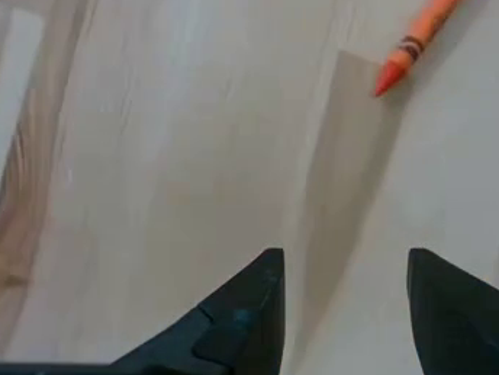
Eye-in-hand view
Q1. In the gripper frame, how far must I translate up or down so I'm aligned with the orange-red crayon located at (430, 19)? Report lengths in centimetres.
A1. up: 5.6 cm

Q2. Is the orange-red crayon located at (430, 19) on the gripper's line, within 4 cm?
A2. no

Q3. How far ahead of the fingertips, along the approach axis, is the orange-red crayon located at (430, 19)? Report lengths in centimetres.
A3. 8.5 cm

